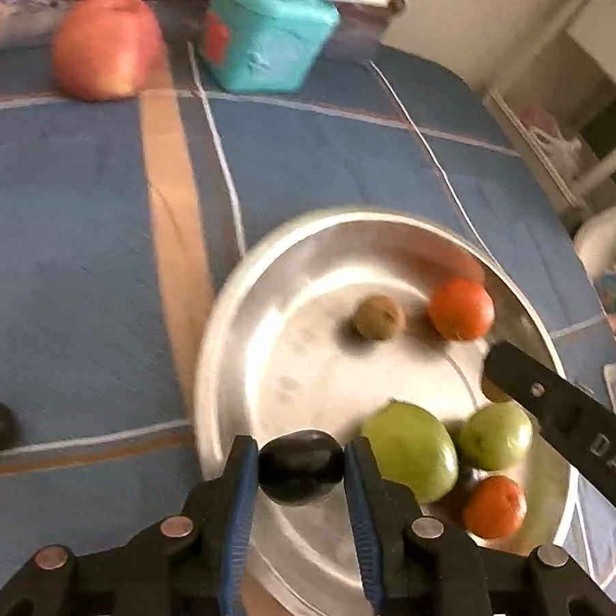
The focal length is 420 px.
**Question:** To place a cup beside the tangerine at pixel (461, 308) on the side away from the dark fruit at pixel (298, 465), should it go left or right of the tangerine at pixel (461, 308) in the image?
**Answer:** Right.

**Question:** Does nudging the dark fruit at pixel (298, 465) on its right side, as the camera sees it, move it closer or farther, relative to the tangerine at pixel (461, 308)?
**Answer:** Farther.

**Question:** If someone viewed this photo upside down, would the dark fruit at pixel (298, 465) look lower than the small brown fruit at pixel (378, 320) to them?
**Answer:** No.

